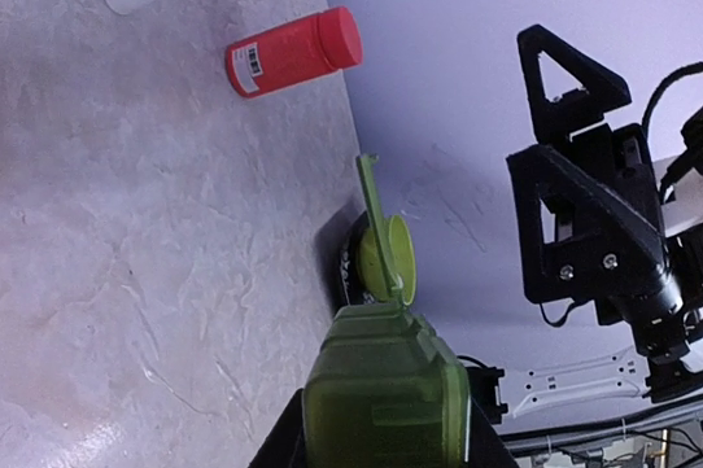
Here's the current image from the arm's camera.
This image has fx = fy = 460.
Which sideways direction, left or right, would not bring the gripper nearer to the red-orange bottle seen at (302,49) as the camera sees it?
right
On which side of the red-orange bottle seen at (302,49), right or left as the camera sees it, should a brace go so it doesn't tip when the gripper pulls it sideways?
right
